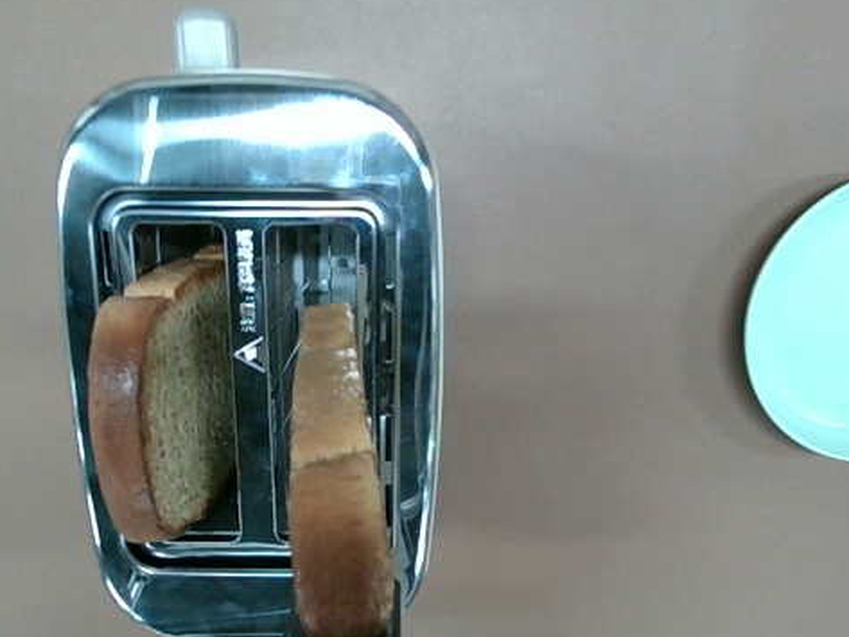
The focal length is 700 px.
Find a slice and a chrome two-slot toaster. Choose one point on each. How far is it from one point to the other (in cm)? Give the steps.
Slice: at (160, 404), depth ≈ 25.8 cm
Chrome two-slot toaster: at (297, 171), depth ≈ 26.3 cm
Difference in the image plane ≈ 10.1 cm
Depth difference = 26.3 − 25.8 = 0.5 cm
Distance = √(difference in the image plane² + depth difference²) = √(10.1² + 0.5²) = 10.1 cm
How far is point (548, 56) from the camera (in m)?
0.427
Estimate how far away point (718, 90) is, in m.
0.433
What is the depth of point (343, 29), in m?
0.421
